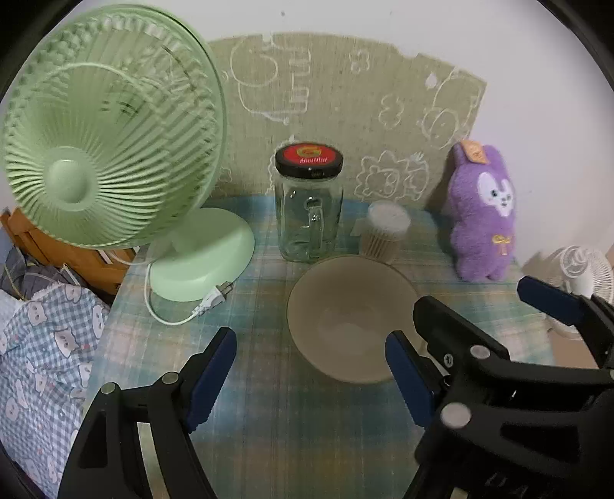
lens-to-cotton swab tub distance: 10.6 inches.
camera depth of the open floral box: Open floral box not visible.
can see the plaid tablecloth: 1.
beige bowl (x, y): (347, 318)
